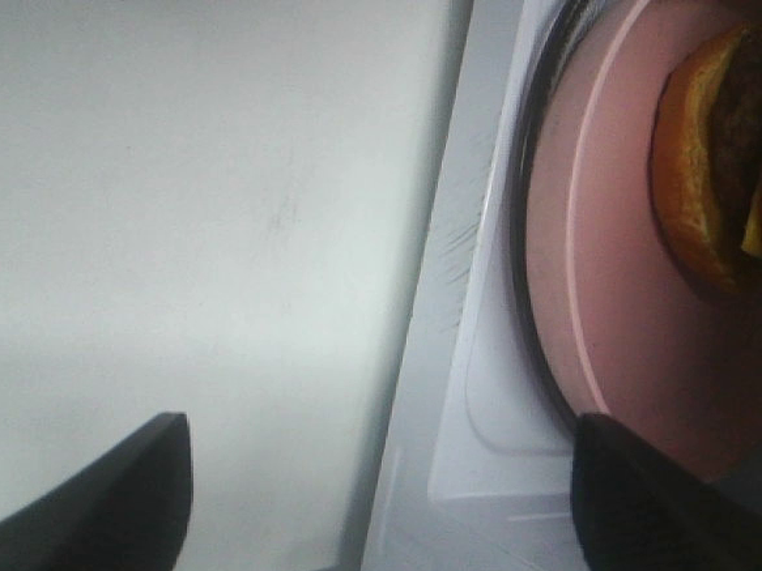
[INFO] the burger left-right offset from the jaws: 128 mm to the right
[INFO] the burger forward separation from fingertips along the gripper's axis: 138 mm
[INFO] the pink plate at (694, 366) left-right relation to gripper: Right
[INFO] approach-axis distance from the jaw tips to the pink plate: 158 mm
